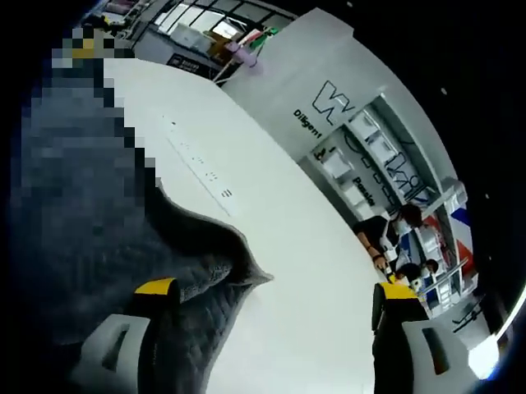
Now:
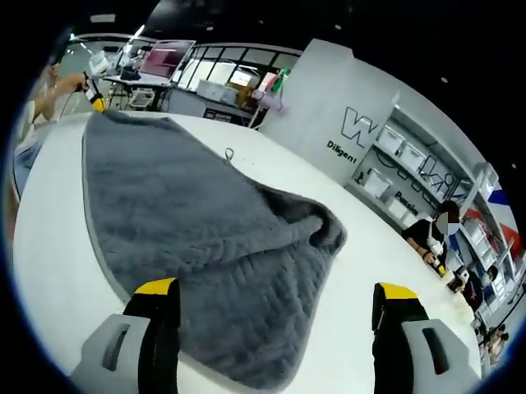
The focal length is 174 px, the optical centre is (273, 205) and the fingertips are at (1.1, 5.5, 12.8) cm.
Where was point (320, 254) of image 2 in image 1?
[217, 307]
